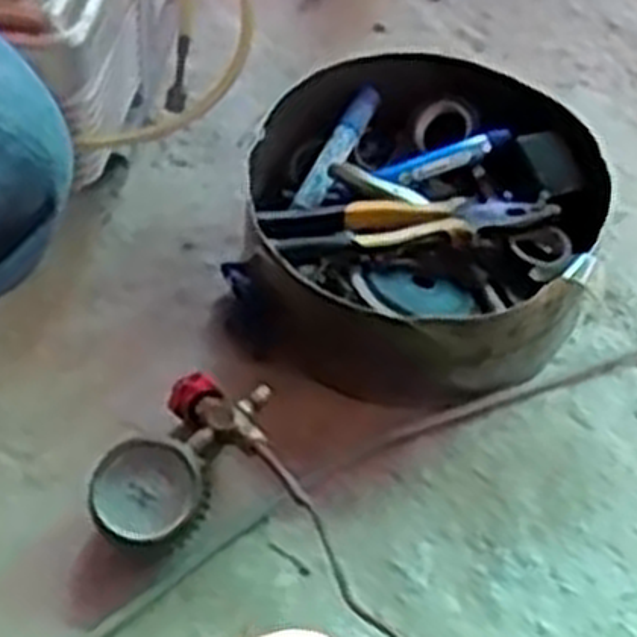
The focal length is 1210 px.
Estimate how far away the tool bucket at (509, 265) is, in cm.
82.1
